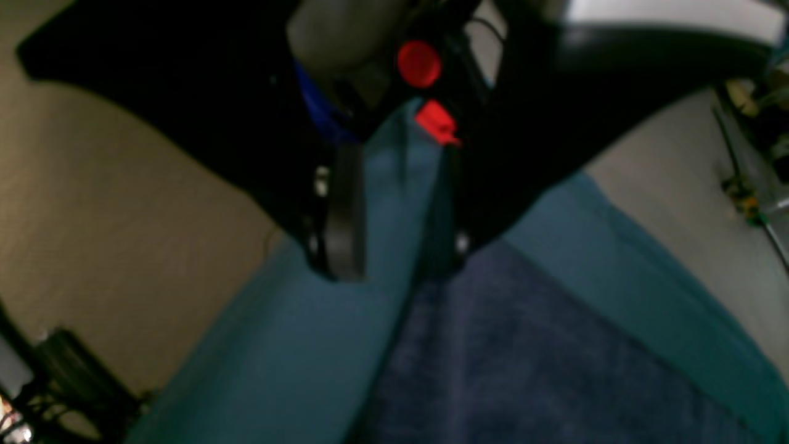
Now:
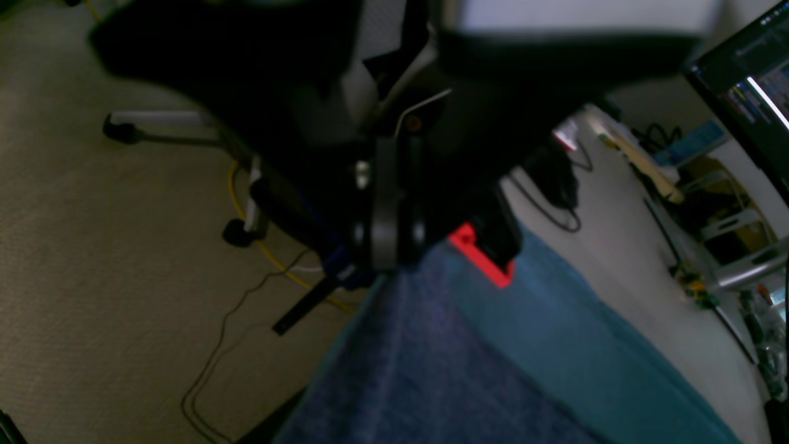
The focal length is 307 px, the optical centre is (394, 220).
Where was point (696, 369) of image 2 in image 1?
[727, 284]
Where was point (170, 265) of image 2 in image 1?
[223, 188]
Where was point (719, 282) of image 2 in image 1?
[777, 203]
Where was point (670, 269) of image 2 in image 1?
[724, 183]
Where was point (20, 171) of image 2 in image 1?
[72, 101]
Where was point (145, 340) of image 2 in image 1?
[210, 250]
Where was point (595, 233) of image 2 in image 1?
[635, 139]
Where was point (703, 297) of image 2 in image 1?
[754, 214]
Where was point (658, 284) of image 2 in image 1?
[702, 197]
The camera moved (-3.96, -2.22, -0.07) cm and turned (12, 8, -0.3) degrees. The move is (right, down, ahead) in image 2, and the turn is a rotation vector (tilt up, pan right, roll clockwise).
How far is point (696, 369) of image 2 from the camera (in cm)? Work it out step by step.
In image 1: (727, 284)
Lens distortion: too large to triangulate
Estimated depth ~ 35.6 cm
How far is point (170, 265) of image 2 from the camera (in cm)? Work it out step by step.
In image 1: (223, 188)
Lens distortion: too large to triangulate
Estimated depth ~ 82.7 cm
